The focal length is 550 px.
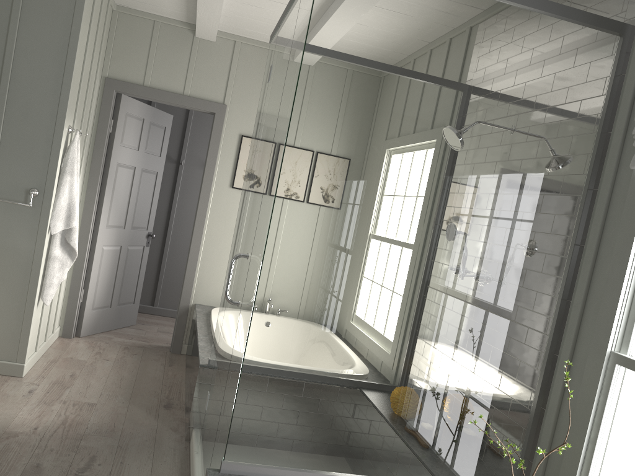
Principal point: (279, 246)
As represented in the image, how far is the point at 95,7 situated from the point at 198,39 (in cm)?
100

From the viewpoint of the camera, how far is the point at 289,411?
200cm

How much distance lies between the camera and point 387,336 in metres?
2.04

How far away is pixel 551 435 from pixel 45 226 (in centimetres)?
306

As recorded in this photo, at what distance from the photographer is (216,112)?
4.64 metres

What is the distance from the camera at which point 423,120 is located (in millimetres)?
1971

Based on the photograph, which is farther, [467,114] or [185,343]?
[185,343]

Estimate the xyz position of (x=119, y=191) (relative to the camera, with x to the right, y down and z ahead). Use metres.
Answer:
(-1.39, -0.48, 4.80)

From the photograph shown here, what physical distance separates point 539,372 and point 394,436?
0.64m

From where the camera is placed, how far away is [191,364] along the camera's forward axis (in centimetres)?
389

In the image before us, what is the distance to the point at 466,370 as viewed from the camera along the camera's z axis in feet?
6.90

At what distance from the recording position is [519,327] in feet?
6.96

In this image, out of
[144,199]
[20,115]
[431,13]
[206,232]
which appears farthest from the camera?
[144,199]

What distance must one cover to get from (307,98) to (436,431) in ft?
4.40

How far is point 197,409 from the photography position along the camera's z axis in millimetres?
3173

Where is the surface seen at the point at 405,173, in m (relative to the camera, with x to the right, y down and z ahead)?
(0.46, -0.26, 1.98)

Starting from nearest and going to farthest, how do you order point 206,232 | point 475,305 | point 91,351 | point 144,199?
1. point 475,305
2. point 91,351
3. point 206,232
4. point 144,199

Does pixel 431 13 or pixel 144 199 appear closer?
pixel 431 13

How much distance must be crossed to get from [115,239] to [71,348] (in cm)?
103

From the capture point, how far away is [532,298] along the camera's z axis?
212 cm

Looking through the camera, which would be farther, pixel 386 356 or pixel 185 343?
pixel 185 343

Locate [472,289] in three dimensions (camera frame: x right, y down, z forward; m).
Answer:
(0.73, 0.16, 2.07)

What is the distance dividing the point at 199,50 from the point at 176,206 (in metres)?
1.89
